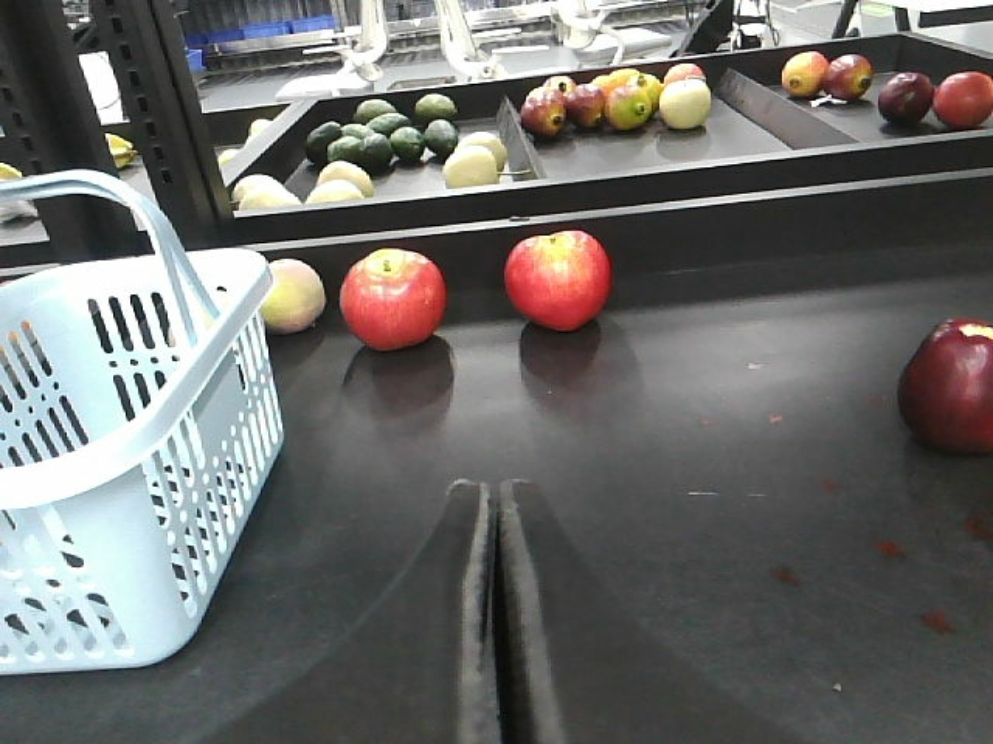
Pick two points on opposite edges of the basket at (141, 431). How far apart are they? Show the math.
Real span ≈ 25.0 cm
Endpoints: (141, 196), (141, 664)
Span in pixels = 664 - 196 = 468 px
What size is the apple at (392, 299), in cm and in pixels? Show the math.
Real span ≈ 9.6 cm
Endpoints: (340, 299), (446, 299)
Span in pixels = 446 - 340 = 106 px
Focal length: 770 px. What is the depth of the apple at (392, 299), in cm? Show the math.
Depth = focal length · real span / span in pixels = 770 · 9.6 / 106 = 69.7 cm
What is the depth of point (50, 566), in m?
0.376
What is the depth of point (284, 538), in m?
0.511
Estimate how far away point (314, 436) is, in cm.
61.5
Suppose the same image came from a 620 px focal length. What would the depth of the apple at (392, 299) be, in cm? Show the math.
Depth = focal length · real span / span in pixels = 620 · 9.6 / 106 = 56.2 cm
